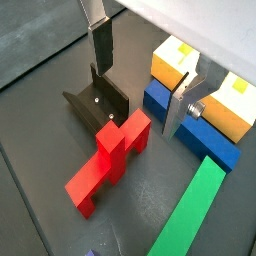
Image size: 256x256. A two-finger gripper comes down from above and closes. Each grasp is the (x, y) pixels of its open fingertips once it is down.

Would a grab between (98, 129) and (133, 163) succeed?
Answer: Yes

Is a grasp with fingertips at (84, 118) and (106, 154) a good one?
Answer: No

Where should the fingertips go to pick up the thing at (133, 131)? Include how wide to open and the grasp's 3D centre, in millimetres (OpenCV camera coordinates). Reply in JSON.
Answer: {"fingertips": [[106, 121], [115, 186]], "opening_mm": 86, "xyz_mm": [-23, 26, 242]}

